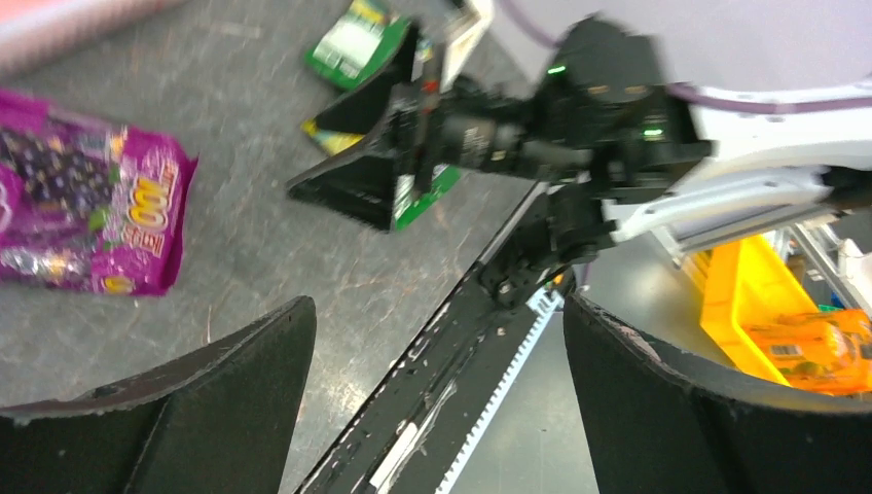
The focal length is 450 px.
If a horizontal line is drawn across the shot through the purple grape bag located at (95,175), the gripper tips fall below it.
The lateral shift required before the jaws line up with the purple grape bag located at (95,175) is 264 millimeters to the left.
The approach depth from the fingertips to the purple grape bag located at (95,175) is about 179 millimeters.
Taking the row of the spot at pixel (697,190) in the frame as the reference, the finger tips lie below it.
